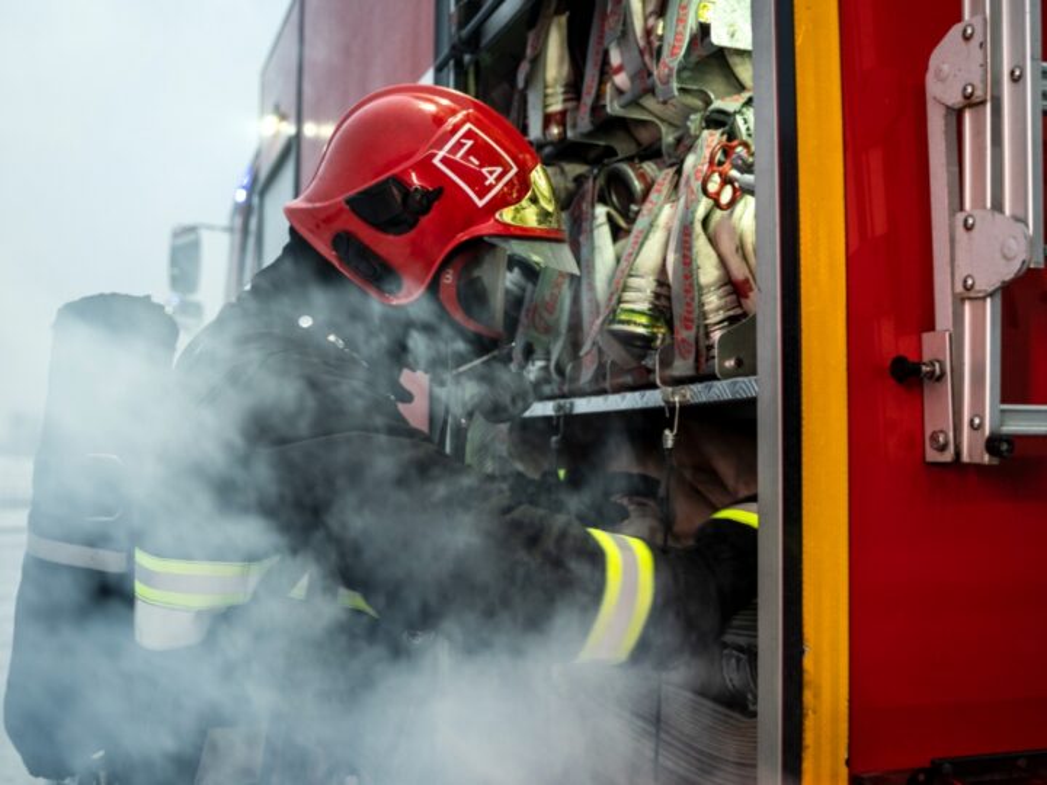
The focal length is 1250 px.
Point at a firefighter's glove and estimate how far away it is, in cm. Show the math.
Position in the image: (701, 601)
Opposite edges: (676, 672), (727, 521)
Span in the image = √((727 − 676)² + (672 − 521)²) = 159 px
Actual span ≈ 17.4 cm
Distance = focal length × actual span / span in the image = 1250 × 17.4 / 159 = 136.8 cm
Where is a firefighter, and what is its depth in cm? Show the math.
Position in the image: (368, 474)
Opposite edges: (339, 736), (450, 90)
Span in the image = √((450 − 339)² + (736 − 90)²) = 655 px
Actual span ≈ 74.1 cm
Distance = focal length × actual span / span in the image = 1250 × 74.1 / 655 = 141.4 cm
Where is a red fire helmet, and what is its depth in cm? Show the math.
Position in the image: (426, 192)
Opposite edges: (284, 210), (551, 186)
Span in the image = √((551 − 284)² + (210 − 186)²) = 268 px
Actual span ≈ 35.4 cm
Distance = focal length × actual span / span in the image = 1250 × 35.4 / 268 = 165.1 cm
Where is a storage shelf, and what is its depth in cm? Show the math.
Position in the image: (652, 397)
Opposite edges: (524, 415), (753, 388)
Span in the image = √((753 − 524)² + (415 − 388)²) = 231 px
Actual span ≈ 29.9 cm
Distance = focal length × actual span / span in the image = 1250 × 29.9 / 231 = 161.8 cm
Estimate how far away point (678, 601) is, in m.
1.34
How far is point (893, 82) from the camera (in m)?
1.21
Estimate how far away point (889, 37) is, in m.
1.21
